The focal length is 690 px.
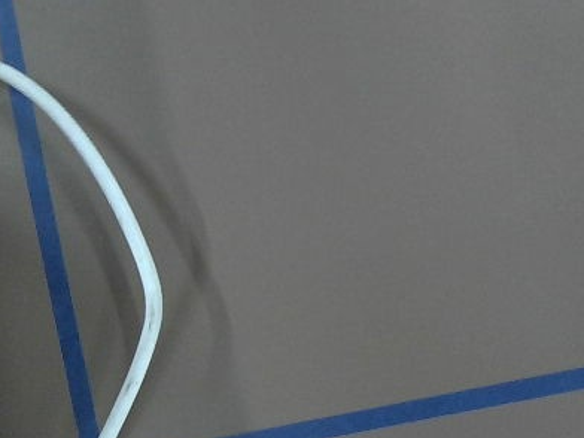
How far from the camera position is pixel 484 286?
0.320m

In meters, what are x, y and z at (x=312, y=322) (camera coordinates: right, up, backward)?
(0.010, -0.049, -0.325)

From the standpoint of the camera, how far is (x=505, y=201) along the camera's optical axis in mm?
321

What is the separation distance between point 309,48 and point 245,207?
0.082 metres

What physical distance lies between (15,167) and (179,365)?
0.123 meters

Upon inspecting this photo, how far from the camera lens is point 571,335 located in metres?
0.317

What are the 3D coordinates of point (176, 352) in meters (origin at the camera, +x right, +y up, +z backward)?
(-0.055, -0.063, -0.329)

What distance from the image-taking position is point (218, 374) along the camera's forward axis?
32.7 cm

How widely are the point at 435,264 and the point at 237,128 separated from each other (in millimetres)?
114

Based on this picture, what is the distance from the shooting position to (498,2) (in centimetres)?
32.6

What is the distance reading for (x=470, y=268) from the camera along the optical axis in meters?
0.321

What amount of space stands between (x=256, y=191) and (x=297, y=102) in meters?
0.047

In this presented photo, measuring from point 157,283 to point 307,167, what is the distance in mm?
88

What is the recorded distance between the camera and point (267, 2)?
1.094ft

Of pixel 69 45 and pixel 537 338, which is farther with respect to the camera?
pixel 69 45

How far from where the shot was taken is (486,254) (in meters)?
0.321

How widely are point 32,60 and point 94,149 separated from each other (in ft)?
0.211

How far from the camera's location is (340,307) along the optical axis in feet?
1.064

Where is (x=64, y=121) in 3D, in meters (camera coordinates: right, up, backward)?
(-0.102, 0.044, -0.318)
